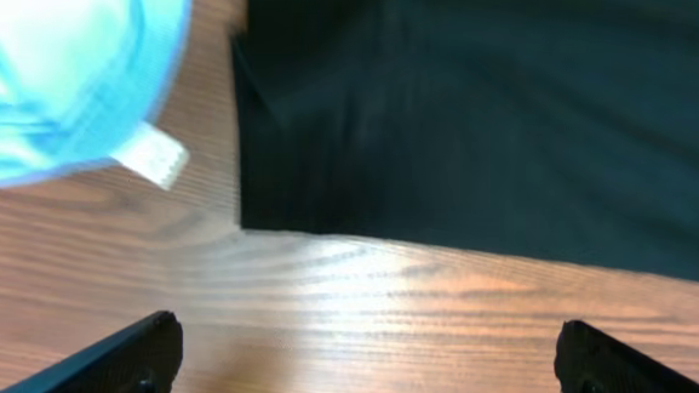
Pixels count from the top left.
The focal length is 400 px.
Tell me the sideways distance I'd have to cover to line up with the light blue garment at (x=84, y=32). (Unit: centimetres) Reply in plain English.
Maybe 12.4cm left.
Would a 8cm advance of the TCP along its approach vector fall short of the light blue garment? (Y/N)
Y
What's the image-vertical offset of the light blue garment from the gripper's line in the wrist camera? (Unit: centimetres) Reply in plain English.
Around 6.1cm up, I think.
